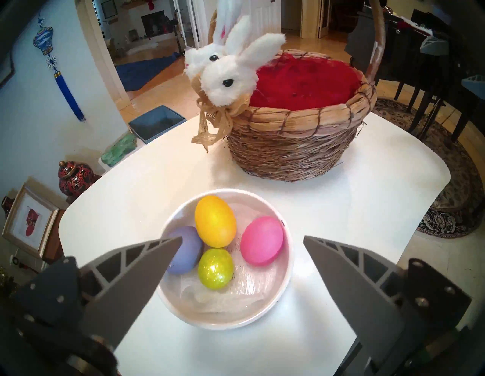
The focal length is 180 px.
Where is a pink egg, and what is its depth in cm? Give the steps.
Position in the image: (262, 240)
Endpoints: (247, 262), (278, 219)
Apparent span = sqrt((278 - 247)^2 + (262 - 219)^2) = 53 px
Physical span: about 5.2 cm
Distance = focal length * physical span / apparent span = 180 * 5.2 / 53 = 17.7 cm
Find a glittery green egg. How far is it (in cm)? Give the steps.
Position in the image: (215, 273)
Endpoints: (215, 290), (216, 248)
Apparent span = sqrt((216 - 215)^2 + (290 - 248)^2) = 42 px
Physical span: about 3.7 cm
Distance = focal length * physical span / apparent span = 180 * 3.7 / 42 = 15.9 cm
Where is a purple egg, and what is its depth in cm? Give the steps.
Position in the image: (187, 249)
Endpoints: (184, 273), (185, 226)
Apparent span = sqrt((185 - 184)^2 + (273 - 226)^2) = 47 px
Physical span: about 4.6 cm
Distance = focal length * physical span / apparent span = 180 * 4.6 / 47 = 17.6 cm
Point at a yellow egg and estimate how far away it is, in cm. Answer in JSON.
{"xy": [215, 221], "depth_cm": 17.5}
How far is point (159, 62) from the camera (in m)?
3.284
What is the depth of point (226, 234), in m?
0.175
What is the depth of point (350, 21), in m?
3.505
